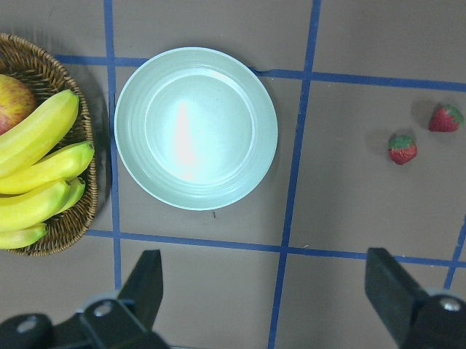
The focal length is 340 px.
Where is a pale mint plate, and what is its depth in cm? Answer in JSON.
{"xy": [196, 132], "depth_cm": 42.9}
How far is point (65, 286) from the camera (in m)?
0.518
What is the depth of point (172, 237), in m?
0.484
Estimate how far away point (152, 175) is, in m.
0.438
